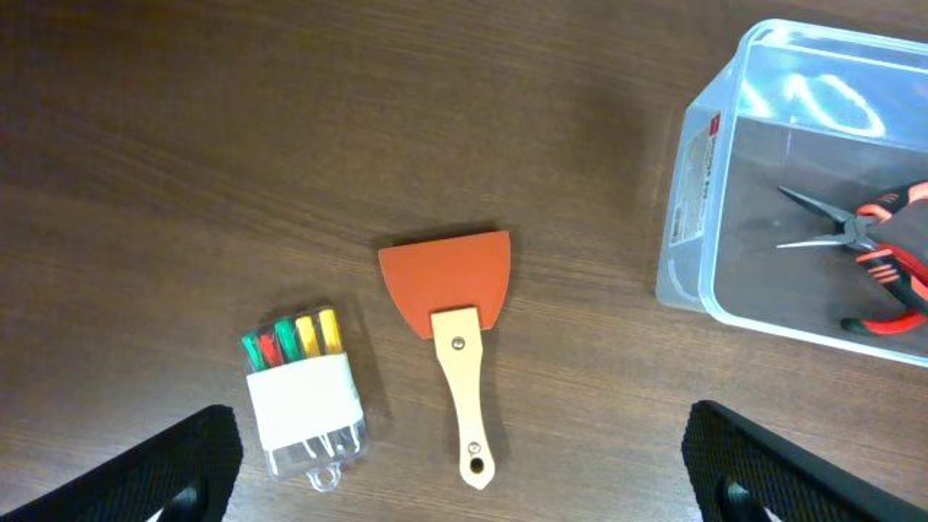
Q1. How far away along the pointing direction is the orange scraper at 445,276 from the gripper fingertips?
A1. Approx. 9.4 inches.

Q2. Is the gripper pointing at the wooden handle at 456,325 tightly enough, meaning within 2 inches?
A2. No.

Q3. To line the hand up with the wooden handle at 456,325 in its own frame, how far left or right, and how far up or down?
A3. 0.3 inches to the left and 4.8 inches down.

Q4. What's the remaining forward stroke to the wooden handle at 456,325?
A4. Approx. 8.6 inches.

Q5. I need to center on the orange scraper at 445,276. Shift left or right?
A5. Left.

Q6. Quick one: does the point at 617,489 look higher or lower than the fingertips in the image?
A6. Lower.

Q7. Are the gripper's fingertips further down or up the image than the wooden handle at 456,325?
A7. Down.

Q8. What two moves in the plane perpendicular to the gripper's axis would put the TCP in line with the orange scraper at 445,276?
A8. 0.6 inches to the left and 3.6 inches down.

